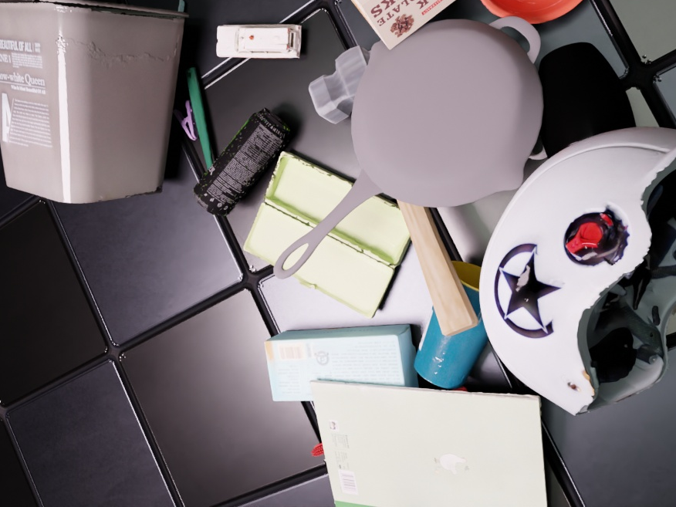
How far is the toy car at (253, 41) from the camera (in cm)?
84.0
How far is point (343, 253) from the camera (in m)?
0.819
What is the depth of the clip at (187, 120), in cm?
90.2
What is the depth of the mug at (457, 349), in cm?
75.6
